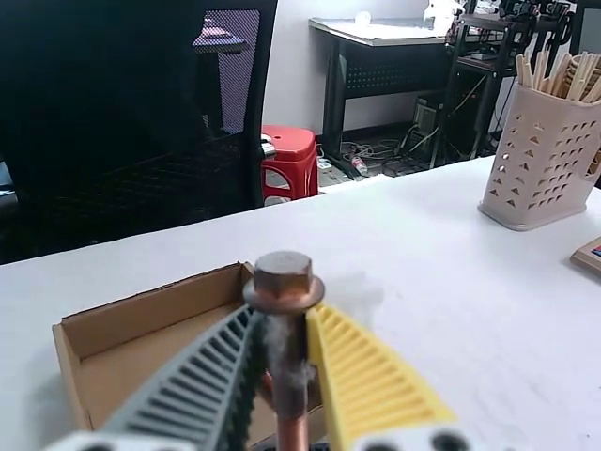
> Depth-wise, which is further back, the spot at (69, 356) or the bolt at (284, 276)?
The spot at (69, 356) is further.
> How far off is the spot at (141, 170) from whoever took this picture?
Estimated at 77.2 centimeters.
> Please identify which of the spot at (497, 34) and the spot at (195, 415) is nearest the camera.
It looks like the spot at (195, 415) is nearer.
> What's the spatial distance between the bolt at (284, 276) and the spot at (195, 415)?
Somewhere around 3.9 centimeters.
> How far away from the viewer does the spot at (334, 18) sit?
The camera is 202.2 centimeters from the spot at (334, 18).
> How much more distant than the spot at (586, 38) is the spot at (437, 85)?
Depth difference is 74.8 centimeters.
